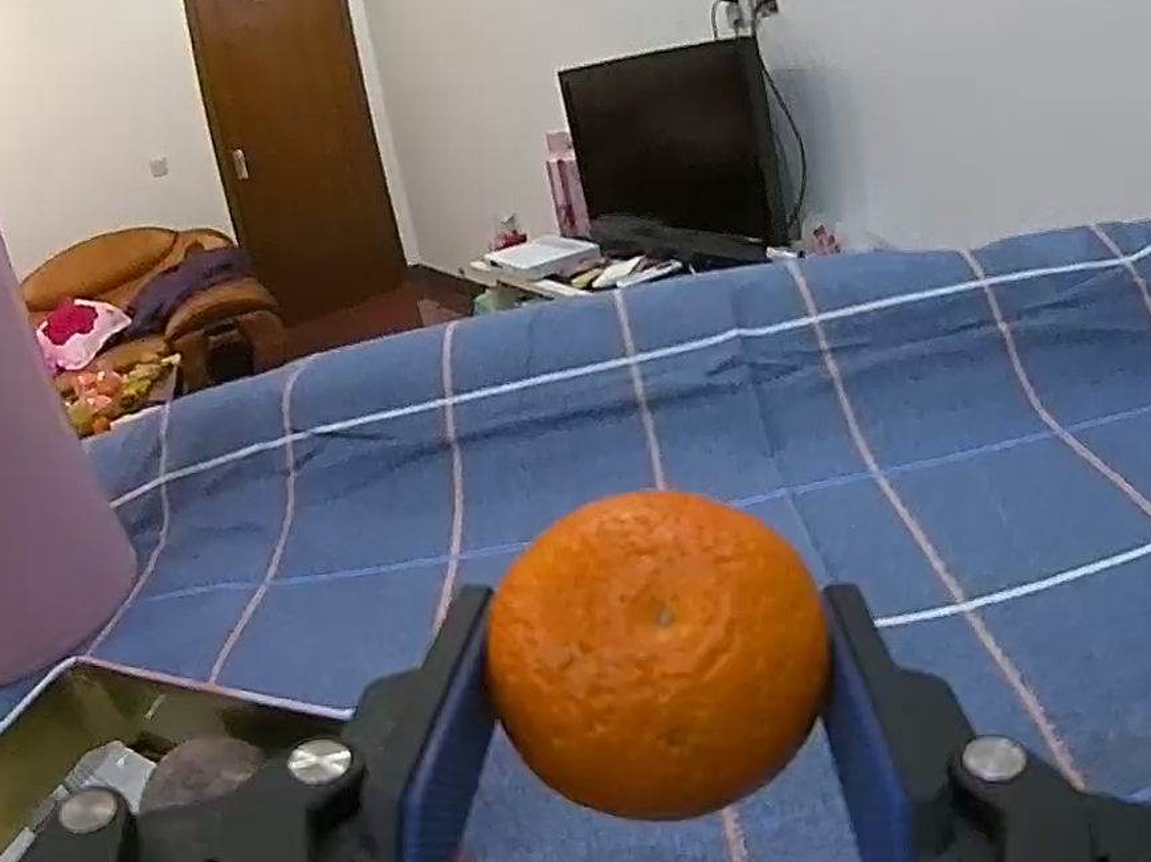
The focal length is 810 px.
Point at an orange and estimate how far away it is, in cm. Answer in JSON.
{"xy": [661, 633], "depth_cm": 9.3}
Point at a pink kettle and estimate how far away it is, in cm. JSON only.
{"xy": [5, 556], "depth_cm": 27.2}
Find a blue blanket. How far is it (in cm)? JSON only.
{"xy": [1013, 436], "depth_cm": 33.1}
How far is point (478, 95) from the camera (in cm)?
298.2
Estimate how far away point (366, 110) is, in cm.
402.4
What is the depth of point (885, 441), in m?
0.34
